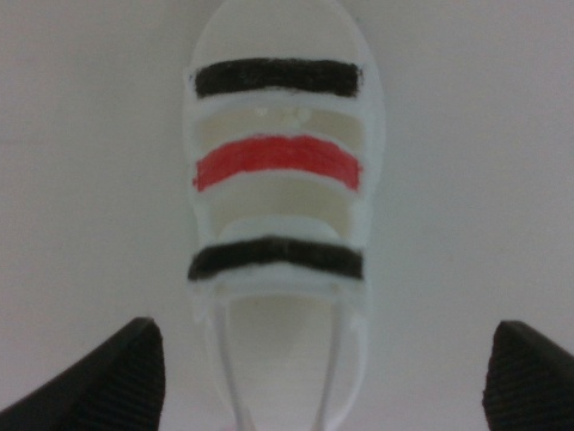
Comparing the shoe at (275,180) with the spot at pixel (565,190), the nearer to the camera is the shoe at (275,180).
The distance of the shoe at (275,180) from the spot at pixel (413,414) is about 10 centimetres.
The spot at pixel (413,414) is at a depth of 18 centimetres.
